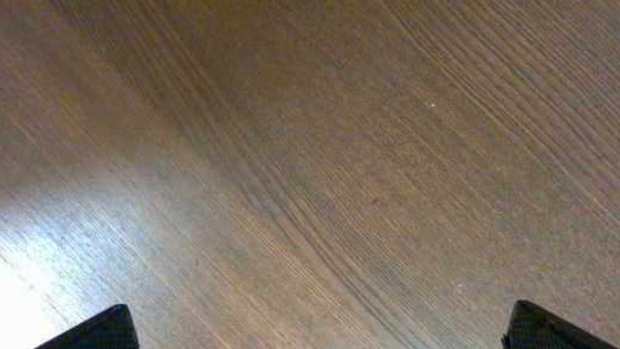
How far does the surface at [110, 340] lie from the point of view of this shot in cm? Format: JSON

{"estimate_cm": 8.5}

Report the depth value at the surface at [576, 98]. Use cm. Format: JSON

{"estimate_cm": 25.6}

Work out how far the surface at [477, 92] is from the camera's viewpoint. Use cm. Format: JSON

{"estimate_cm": 26.8}

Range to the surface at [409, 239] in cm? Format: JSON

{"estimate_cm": 28.1}

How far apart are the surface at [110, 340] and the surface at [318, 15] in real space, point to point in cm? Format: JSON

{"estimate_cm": 25.9}

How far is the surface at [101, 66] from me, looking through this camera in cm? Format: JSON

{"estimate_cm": 32.3}

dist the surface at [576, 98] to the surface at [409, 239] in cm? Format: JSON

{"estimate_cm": 15.0}

